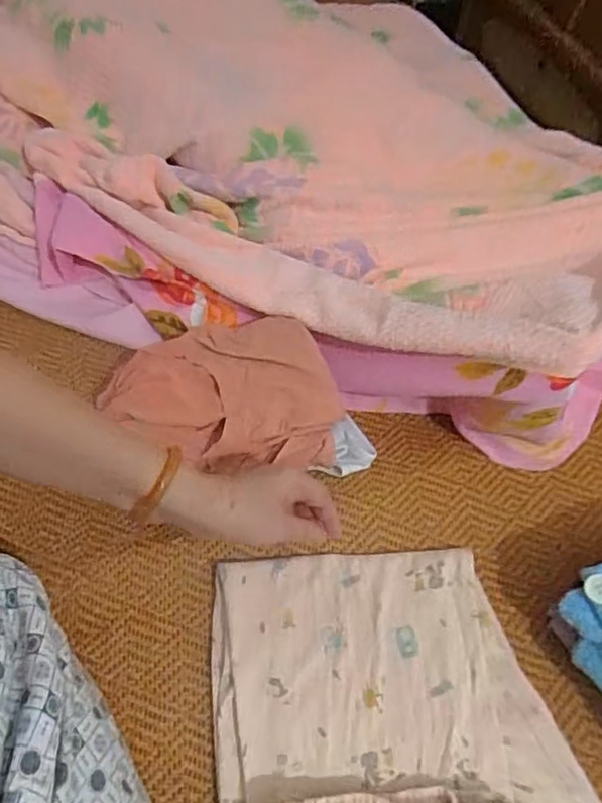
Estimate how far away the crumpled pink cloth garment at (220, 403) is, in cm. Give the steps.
Edge pixels: (95, 403), (339, 394)
Physical size ≈ 23.3 cm
Apparent size = √((339 − 95)² + (403 − 394)²) = 244 px
Focal length ≈ 620 px
Distance = focal length × physical size / apparent size = 620 × 23.3 / 244 = 59.2 cm
